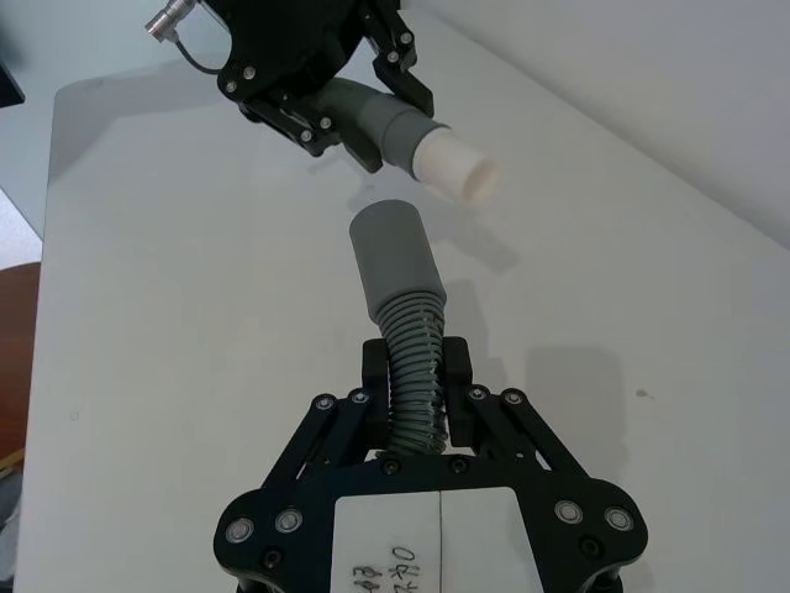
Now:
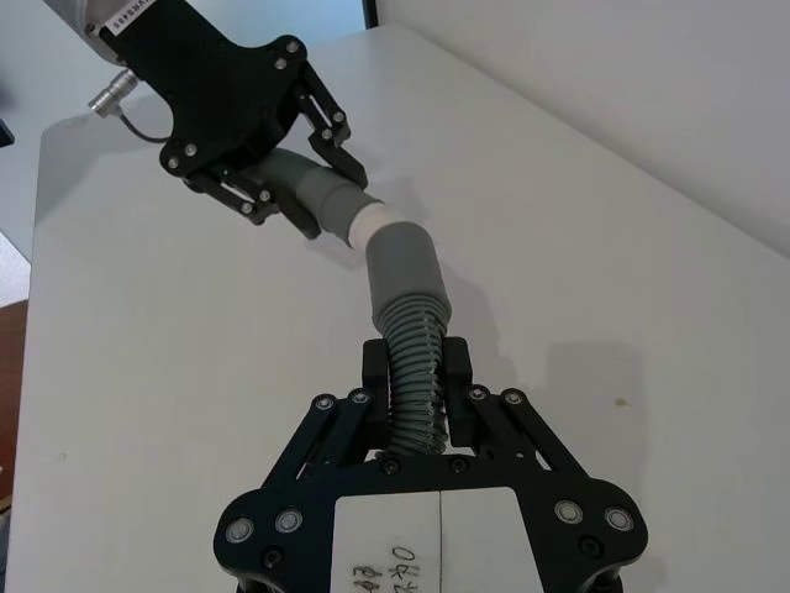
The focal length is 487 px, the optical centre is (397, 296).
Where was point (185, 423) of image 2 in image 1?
[203, 395]
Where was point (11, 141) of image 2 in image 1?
[21, 100]
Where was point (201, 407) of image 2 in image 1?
[219, 380]
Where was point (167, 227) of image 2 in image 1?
[186, 197]
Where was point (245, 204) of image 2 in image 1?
moved
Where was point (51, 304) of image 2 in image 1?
[64, 267]
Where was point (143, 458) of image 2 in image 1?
[158, 429]
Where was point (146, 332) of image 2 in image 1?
[162, 302]
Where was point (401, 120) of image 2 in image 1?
hidden
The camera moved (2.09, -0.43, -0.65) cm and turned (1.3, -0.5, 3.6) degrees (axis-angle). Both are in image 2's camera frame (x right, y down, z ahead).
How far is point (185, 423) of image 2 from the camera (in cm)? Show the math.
Match in image 1: (203, 395)
Lens distortion: small
With the camera's turn undone = (203, 395) rotated by (-1.3, 0.5, -3.6) degrees = (214, 418)
Disparity in x = 214 - 185 = 29 px
Pixels from centre = 214 - 397 = -183 px
Depth = (focal length * move right - pixels from centre * move ahead) / disparity = (487 * 2.09 - (-183) * (-0.65)) / 29 = (1017.83 - 118.95) / 29 = 898.88 / 29 = 31.0 cm
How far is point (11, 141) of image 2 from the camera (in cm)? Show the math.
Match in image 1: (21, 100)
Lens distortion: small
With the camera's turn undone = (21, 100) rotated by (-1.3, 0.5, -3.6) degrees = (20, 137)
Disparity in x = 20 - 11 = 9 px, too small to triangulate
Depth ~ 94.8 cm
